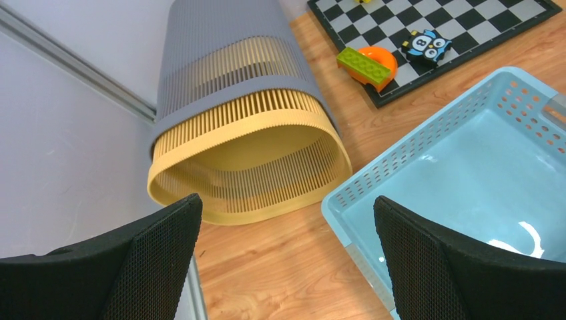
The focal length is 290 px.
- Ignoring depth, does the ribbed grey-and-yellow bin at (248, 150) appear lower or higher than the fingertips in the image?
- In the image, the ribbed grey-and-yellow bin at (248, 150) appears higher than the fingertips.
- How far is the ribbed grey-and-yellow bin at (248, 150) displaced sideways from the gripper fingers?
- 7.9 cm left, approximately.
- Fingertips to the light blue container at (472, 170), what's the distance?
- It measures 36.6 cm.
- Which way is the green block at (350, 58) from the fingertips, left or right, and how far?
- Looks like 10.4 cm right.
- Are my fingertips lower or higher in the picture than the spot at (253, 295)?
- The fingertips are higher in the picture.
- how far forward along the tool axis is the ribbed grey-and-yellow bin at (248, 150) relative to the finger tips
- Close to 28.7 cm.
